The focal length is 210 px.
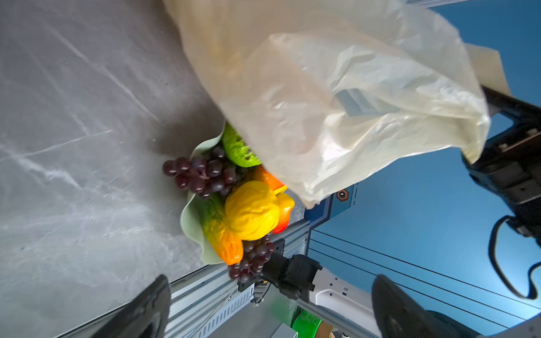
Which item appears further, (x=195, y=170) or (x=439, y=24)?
(x=195, y=170)

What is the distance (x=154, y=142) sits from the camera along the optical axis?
269mm

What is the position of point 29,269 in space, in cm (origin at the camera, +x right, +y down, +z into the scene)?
(-22.2, 8.6, 19.3)

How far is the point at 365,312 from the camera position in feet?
1.282

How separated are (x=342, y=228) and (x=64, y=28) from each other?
79.0cm

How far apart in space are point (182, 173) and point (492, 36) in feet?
2.732

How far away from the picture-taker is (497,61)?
0.195 m

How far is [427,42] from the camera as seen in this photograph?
12.9cm

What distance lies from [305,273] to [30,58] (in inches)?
19.81

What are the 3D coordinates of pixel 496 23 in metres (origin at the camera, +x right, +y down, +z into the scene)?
(0.602, -0.362, 0.550)

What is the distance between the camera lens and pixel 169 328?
340mm

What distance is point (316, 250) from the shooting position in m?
0.808

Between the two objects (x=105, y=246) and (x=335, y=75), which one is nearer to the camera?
(x=335, y=75)

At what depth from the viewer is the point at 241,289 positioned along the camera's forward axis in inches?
18.84

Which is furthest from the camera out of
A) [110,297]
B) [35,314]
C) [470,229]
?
[470,229]

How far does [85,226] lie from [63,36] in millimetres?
171

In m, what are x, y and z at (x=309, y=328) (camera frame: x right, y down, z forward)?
(0.146, 0.564, 0.786)

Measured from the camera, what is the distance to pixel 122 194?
24.8 centimetres

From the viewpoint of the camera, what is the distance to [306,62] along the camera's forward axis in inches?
5.24

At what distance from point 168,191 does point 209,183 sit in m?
0.080

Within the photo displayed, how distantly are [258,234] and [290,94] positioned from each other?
0.638ft

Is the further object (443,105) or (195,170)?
(195,170)

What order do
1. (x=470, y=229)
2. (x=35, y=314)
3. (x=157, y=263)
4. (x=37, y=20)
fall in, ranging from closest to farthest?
(x=37, y=20) → (x=35, y=314) → (x=157, y=263) → (x=470, y=229)
